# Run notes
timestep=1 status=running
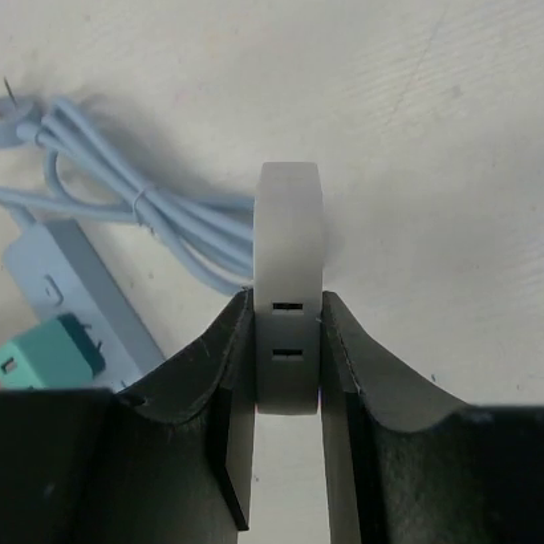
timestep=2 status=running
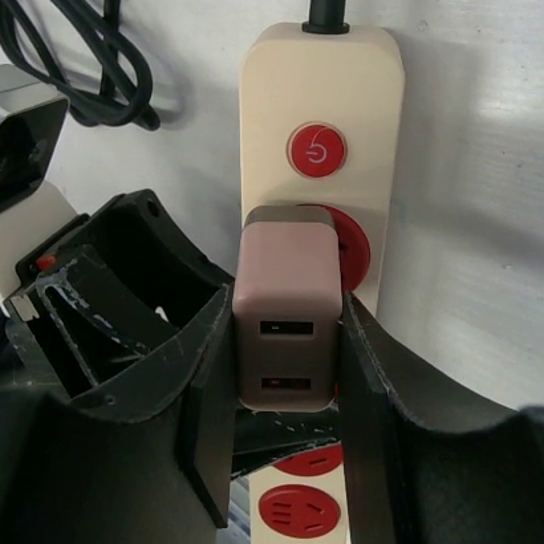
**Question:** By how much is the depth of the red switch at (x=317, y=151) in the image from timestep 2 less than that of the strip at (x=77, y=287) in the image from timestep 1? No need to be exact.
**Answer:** 155 mm

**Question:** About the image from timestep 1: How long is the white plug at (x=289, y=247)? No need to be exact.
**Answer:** 66 mm

